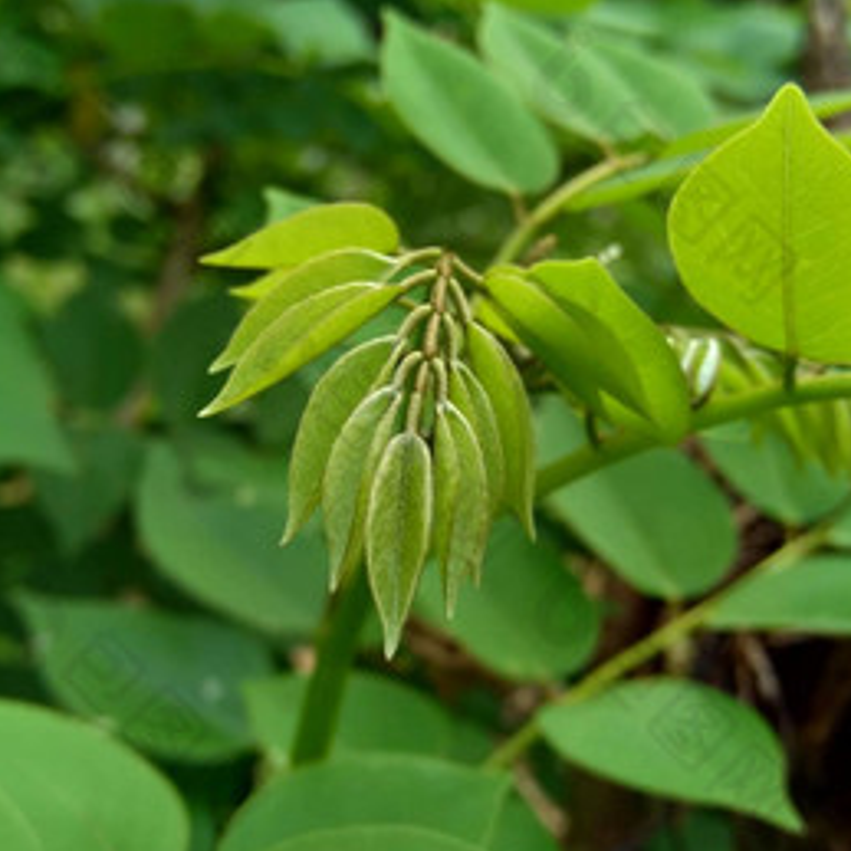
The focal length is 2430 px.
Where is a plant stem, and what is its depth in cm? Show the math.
Position in the image: (658, 642)
Opposite edges: (484, 763), (829, 520)
Size in pixels = √((829 − 484)² + (763 − 520)²) = 422 px
Real size ≈ 5.6 cm
Depth = focal length × real size ÷ size in pixels = 2430 × 5.6 ÷ 422 = 32.2 cm
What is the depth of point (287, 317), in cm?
22.6
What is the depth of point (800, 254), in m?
0.229
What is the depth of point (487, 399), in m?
0.225
